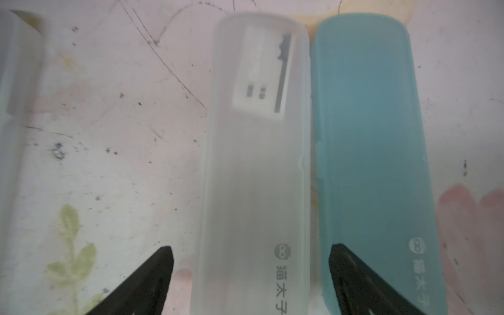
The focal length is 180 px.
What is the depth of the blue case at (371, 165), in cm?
12.4
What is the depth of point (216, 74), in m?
0.150
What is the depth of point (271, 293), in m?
0.128
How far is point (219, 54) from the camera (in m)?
0.152
